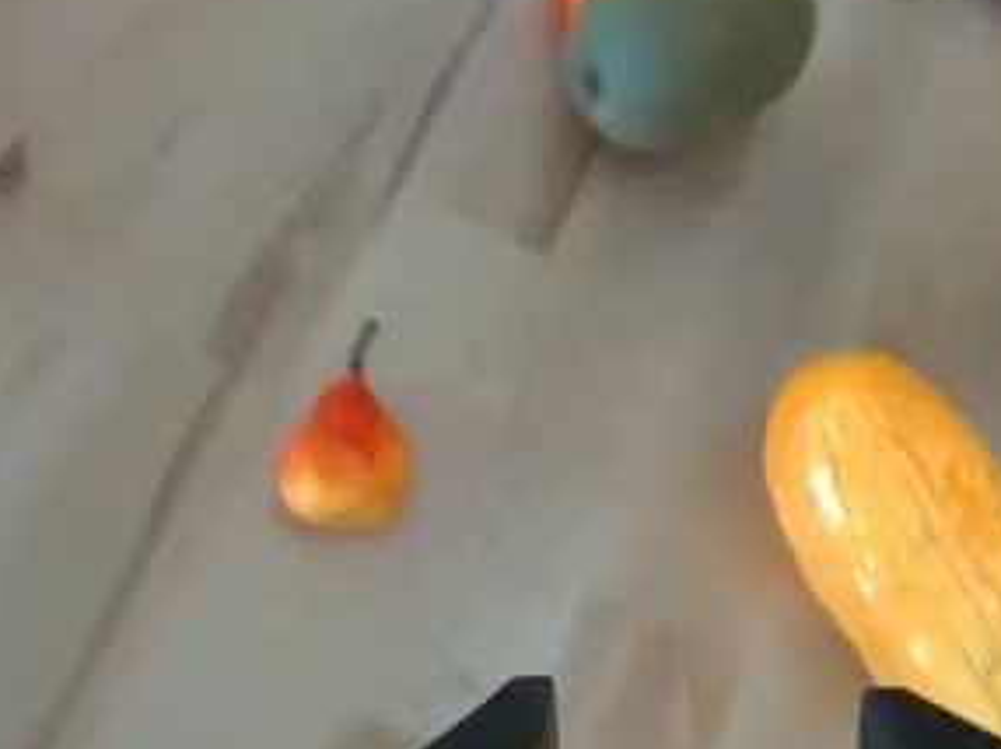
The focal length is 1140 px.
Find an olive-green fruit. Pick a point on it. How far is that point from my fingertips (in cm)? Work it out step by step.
Where the fingertips would meet: pixel (713, 731), depth ≈ 11.0 cm
Olive-green fruit: pixel (698, 40), depth ≈ 27.7 cm
Ahead = object depth - fingertip depth = 27.7 - 11.0 = 16.7 cm
Right of the fingertips ≈ 1.2 cm
Down from the fingertips ≈ -14.0 cm
Total distance = √(ahead² + right² + down²) = √(16.7² + 1.2² + (-14.0)²) = 21.8 cm
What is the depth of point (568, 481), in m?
0.288
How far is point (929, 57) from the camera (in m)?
0.347
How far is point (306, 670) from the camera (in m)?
0.262
